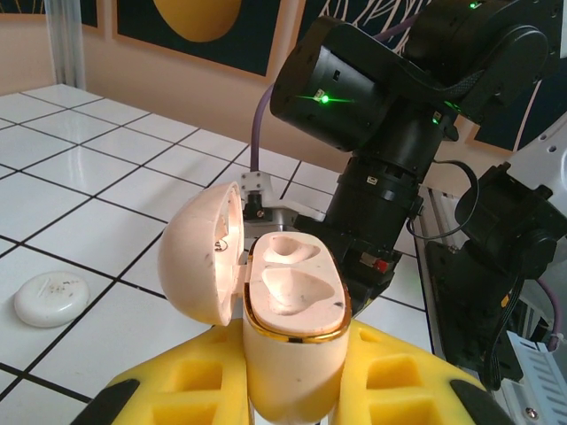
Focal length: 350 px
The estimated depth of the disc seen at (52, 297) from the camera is 26.2 cm.
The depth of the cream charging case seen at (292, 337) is 6.2 cm.
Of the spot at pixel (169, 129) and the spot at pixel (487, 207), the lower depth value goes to the spot at pixel (487, 207).
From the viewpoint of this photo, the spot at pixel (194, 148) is 58.0 cm away.
